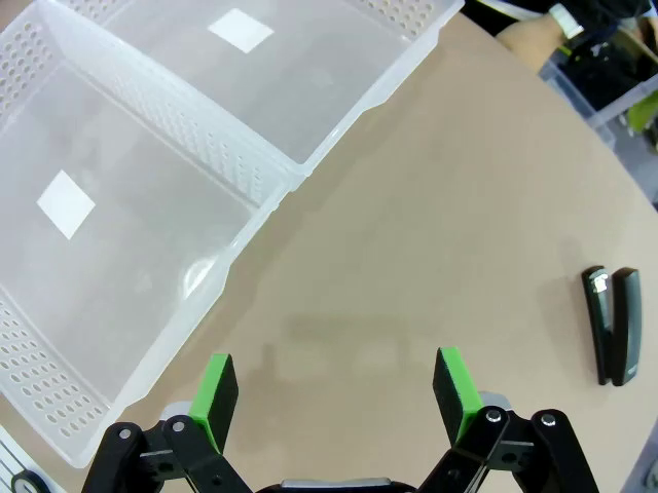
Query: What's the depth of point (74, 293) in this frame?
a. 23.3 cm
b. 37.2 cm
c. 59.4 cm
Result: a
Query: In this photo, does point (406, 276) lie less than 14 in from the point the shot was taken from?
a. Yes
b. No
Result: a
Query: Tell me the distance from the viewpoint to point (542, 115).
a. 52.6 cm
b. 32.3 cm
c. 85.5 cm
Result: b
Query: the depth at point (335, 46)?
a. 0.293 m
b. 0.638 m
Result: a
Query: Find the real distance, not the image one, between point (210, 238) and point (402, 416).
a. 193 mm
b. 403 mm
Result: a
